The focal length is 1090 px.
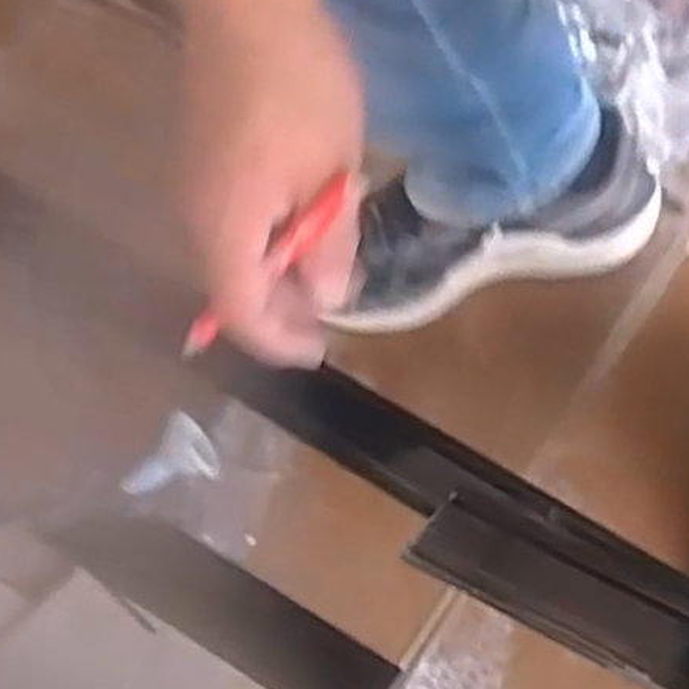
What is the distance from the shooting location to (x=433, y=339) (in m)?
0.849

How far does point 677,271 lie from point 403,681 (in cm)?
40.6

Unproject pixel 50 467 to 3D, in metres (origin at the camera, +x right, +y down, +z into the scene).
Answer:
(-0.214, 0.091, 0.794)

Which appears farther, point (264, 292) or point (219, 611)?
point (219, 611)

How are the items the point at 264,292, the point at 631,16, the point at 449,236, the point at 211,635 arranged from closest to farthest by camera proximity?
the point at 264,292 < the point at 211,635 < the point at 449,236 < the point at 631,16

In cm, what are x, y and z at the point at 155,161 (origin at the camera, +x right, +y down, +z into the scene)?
(-15.8, -15.0, 94.9)

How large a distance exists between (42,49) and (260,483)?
0.503 m

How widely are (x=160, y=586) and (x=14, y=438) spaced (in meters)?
0.175

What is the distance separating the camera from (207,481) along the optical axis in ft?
2.498

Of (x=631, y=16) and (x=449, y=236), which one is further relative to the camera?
(x=631, y=16)

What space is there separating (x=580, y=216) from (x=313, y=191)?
0.403 meters

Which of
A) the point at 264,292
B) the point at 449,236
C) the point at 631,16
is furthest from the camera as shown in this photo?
the point at 631,16

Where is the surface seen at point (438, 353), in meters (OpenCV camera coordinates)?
(0.072, 0.009, 0.843)

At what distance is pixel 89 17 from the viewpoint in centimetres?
106.8

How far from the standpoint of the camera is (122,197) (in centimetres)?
94.4

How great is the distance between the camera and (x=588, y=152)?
0.790 meters

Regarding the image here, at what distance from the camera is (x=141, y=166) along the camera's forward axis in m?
0.954

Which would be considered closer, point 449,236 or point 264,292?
point 264,292

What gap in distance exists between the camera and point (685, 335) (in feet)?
2.808

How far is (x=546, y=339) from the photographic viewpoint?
0.851 metres

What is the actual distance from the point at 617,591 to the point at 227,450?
339 mm

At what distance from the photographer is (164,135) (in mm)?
967

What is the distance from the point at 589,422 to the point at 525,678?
0.211m
